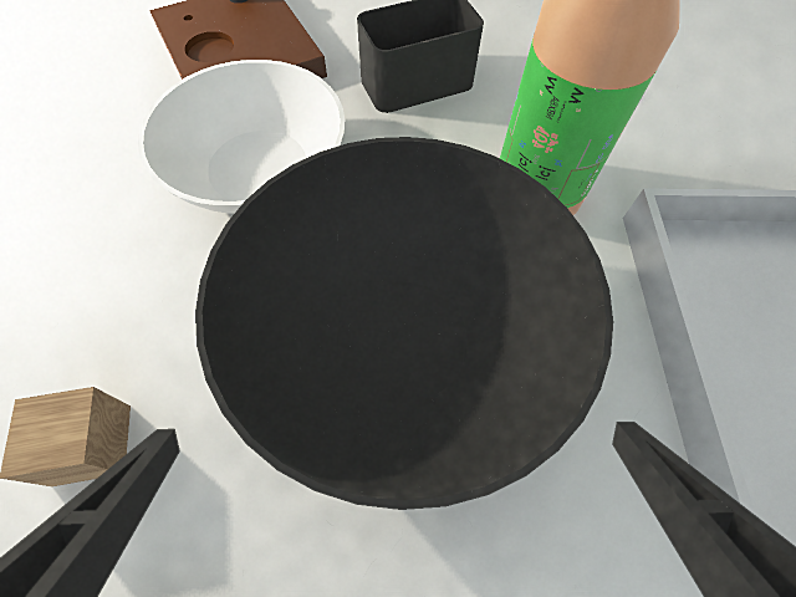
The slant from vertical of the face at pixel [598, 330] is 8°.
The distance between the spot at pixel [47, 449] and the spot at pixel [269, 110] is 25 cm.
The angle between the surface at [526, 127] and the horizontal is 90°.
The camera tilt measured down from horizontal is 62°.
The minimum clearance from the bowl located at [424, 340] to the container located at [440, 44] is 10 cm.
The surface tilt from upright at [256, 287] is 32°.
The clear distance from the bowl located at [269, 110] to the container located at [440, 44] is 4 cm.
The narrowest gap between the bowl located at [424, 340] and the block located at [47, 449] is 6 cm.
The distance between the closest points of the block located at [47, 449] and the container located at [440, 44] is 26 cm.
